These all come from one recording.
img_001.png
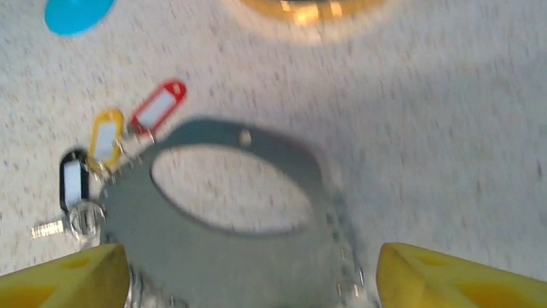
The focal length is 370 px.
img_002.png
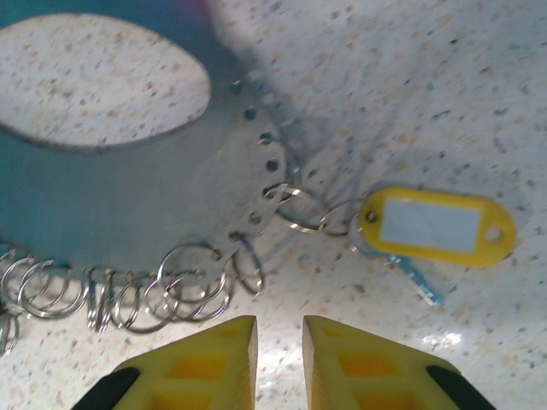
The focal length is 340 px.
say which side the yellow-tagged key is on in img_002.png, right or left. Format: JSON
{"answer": "right"}
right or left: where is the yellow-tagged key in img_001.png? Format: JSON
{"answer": "left"}
